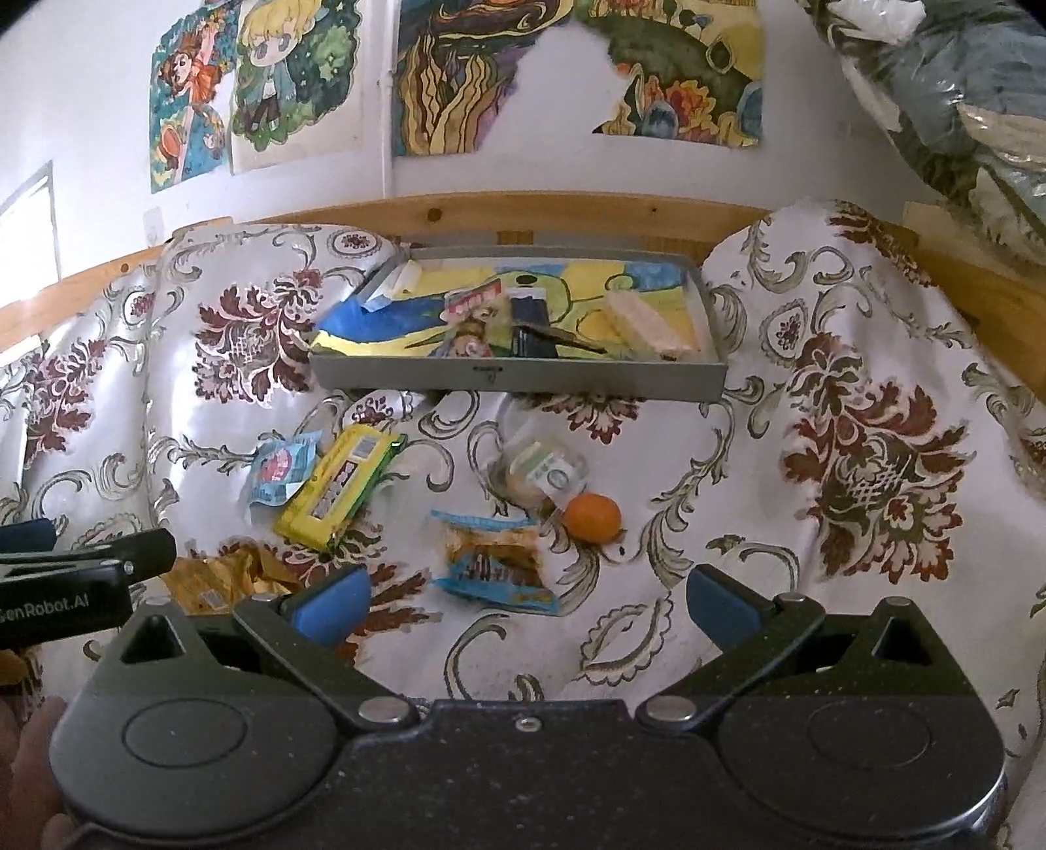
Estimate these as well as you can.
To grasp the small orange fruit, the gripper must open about 3.7cm.
